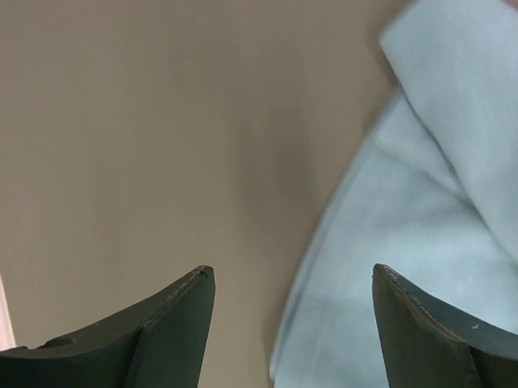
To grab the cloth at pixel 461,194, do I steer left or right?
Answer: Right
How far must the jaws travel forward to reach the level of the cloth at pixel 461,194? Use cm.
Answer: 6.4 cm
